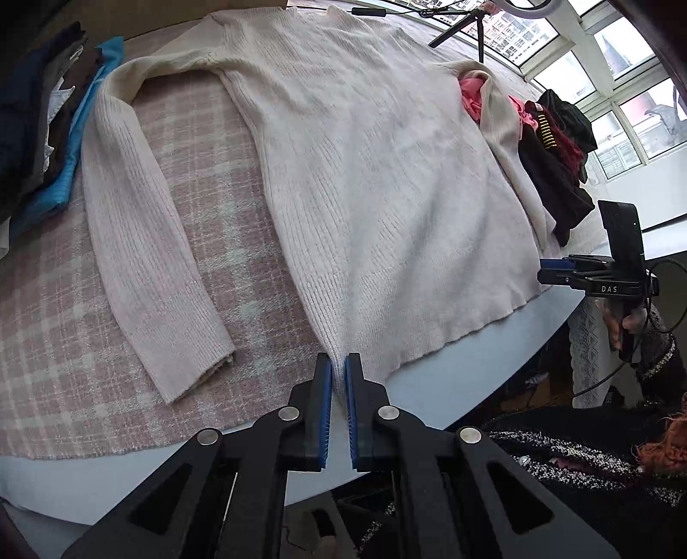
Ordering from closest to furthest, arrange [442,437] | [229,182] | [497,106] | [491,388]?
[442,437], [229,182], [491,388], [497,106]

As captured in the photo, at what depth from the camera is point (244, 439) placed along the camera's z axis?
0.07 metres

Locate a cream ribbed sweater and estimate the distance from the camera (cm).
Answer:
(378, 181), 20.5 cm

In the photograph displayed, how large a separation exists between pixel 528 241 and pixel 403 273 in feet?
0.72

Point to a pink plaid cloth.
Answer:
(56,326)

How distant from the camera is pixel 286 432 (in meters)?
0.07

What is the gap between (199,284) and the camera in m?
0.15

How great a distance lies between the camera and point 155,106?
16.3 centimetres

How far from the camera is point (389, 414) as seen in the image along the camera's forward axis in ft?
0.25

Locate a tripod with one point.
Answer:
[467, 21]

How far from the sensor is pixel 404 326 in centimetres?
19.6

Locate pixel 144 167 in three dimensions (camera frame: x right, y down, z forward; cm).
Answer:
(-14.7, -9.3, 14.2)

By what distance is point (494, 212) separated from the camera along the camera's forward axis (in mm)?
267

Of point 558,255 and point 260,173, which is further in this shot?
point 558,255

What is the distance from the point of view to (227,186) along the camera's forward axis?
176mm

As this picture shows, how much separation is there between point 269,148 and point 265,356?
0.15 metres

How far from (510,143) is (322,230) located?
35.3 cm

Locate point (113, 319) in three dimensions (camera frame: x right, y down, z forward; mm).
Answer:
(-160, 20, 134)

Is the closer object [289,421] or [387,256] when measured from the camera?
[289,421]

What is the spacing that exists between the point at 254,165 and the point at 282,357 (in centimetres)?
14.8
